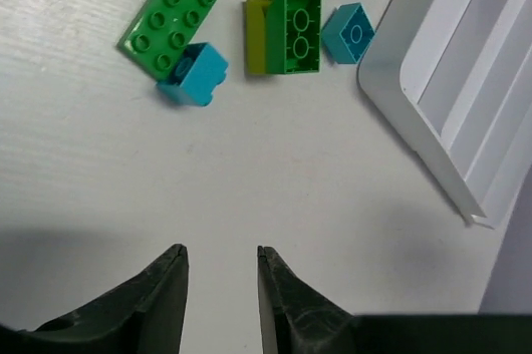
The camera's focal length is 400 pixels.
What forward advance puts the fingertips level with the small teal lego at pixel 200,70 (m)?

0.121 m

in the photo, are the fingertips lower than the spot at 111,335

No

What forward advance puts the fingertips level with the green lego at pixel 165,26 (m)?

0.143 m

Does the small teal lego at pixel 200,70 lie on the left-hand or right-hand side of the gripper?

Left

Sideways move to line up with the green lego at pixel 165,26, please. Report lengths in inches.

1.4 in left

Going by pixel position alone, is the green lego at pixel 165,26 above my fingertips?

Yes

